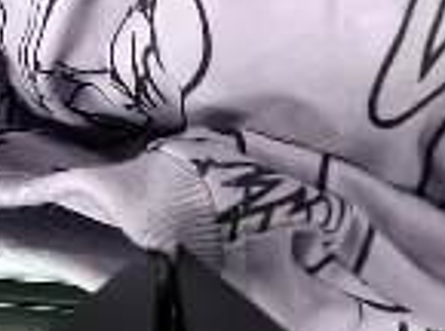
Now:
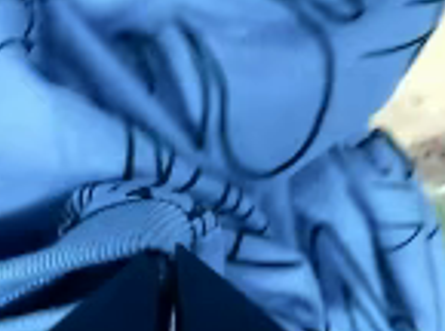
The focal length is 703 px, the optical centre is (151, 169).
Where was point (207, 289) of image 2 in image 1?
on the gripper
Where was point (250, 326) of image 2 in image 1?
on the gripper
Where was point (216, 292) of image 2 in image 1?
on the gripper
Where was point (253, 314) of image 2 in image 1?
on the gripper
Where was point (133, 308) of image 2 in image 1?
on the gripper
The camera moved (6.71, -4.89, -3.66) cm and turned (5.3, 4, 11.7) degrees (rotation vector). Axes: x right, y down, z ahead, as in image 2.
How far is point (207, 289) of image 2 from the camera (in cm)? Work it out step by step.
Match in image 1: it moves with the camera, so can't triangulate
Depth by eye ~ 16.7 cm
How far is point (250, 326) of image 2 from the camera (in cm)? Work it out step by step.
Match in image 1: it moves with the camera, so can't triangulate
Depth by eye ~ 14.6 cm
